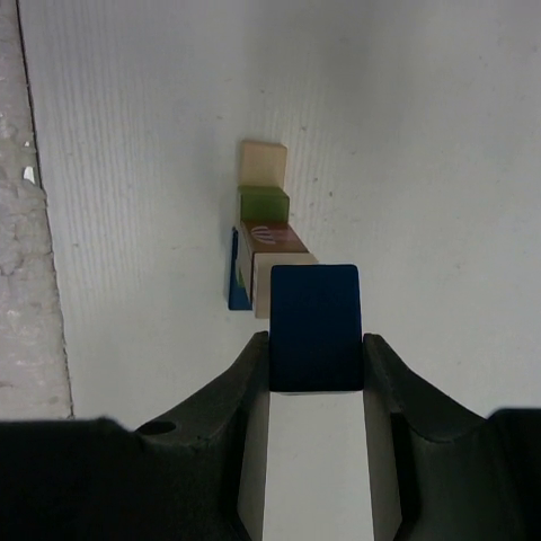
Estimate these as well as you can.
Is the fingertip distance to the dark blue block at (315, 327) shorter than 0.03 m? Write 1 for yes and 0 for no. 1
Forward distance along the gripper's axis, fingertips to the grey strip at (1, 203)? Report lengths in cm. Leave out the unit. 11.8
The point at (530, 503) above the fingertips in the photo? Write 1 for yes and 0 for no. 0
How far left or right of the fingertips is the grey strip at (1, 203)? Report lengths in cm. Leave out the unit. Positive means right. -19.1
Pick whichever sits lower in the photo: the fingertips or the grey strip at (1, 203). the fingertips
